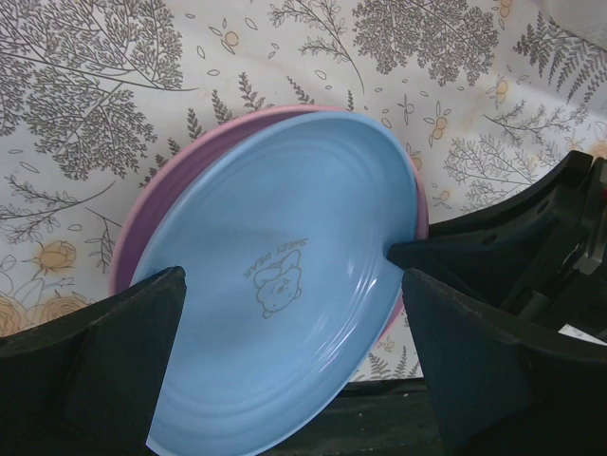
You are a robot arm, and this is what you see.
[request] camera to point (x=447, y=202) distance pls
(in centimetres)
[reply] 30.5
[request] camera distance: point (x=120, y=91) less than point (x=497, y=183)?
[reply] Yep.
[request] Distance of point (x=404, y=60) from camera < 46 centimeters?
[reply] Yep.
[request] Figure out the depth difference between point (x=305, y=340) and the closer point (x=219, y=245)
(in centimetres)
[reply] 6.2
